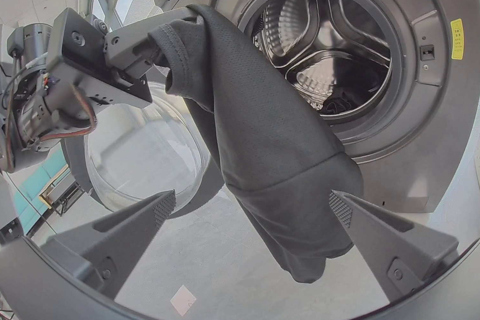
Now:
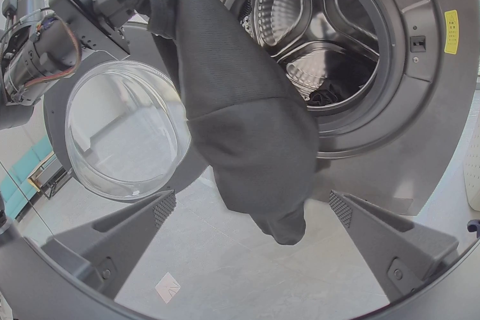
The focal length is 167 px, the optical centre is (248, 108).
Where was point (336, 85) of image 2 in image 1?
[348, 92]
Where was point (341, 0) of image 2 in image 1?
[346, 7]
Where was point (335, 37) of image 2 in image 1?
[342, 44]
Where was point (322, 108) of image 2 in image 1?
[337, 116]
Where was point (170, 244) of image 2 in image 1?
[191, 258]
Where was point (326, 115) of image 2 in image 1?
[343, 123]
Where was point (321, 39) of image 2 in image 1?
[329, 47]
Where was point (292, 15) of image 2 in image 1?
[298, 24]
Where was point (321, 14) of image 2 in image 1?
[328, 22]
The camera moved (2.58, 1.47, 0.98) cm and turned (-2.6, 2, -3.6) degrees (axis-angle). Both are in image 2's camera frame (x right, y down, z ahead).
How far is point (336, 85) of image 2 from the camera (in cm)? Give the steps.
Match in image 1: (348, 92)
Lens distortion: too large to triangulate
Estimated depth ~ 38.1 cm
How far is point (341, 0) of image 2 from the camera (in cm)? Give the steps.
Match in image 1: (346, 7)
Lens distortion: too large to triangulate
Estimated depth ~ 37.5 cm
